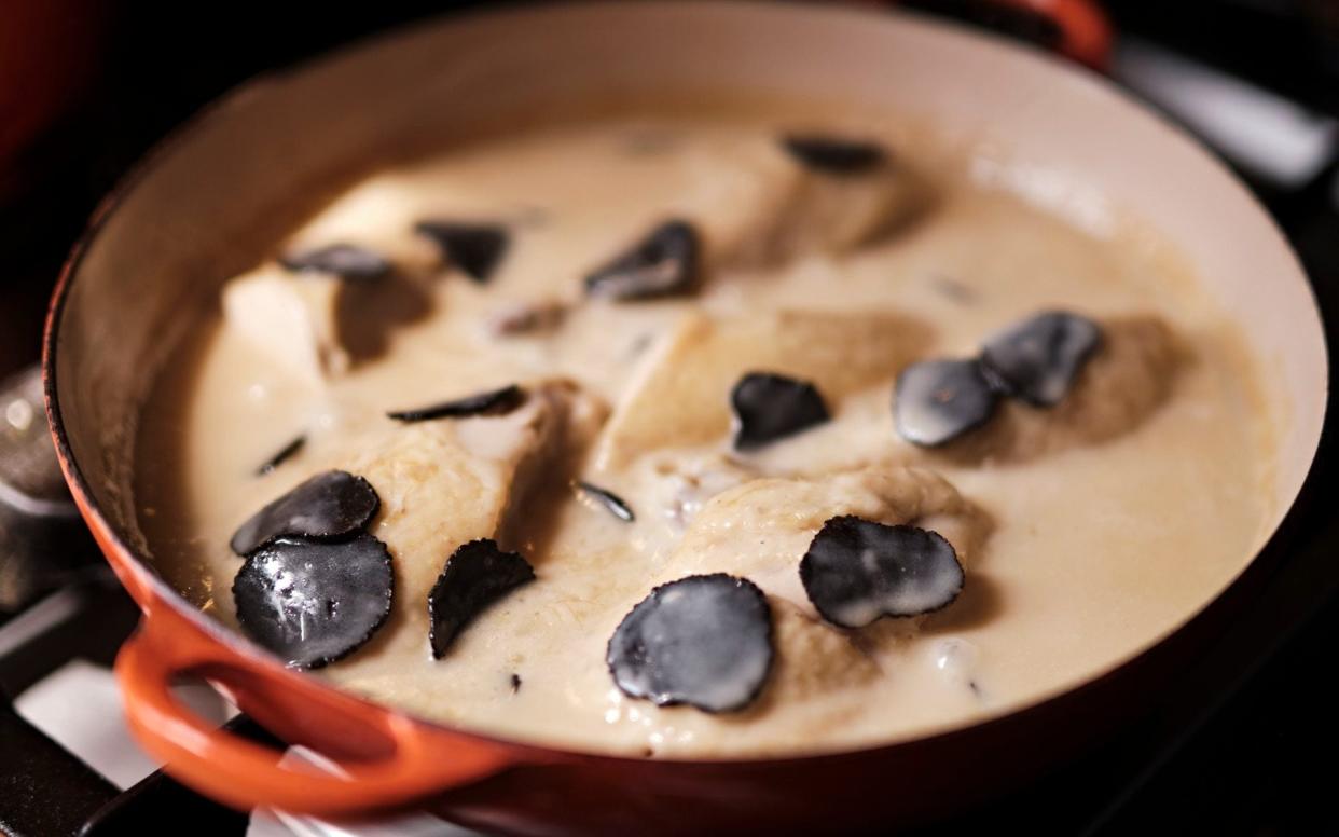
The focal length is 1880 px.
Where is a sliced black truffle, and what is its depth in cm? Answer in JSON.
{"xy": [878, 571], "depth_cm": 38.9}
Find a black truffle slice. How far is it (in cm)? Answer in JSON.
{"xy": [695, 644], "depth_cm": 36.9}
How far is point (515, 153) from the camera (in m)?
0.564
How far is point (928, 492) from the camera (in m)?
0.418
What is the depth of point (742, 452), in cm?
44.3
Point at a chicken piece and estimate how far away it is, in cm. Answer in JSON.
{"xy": [735, 351], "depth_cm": 45.9}
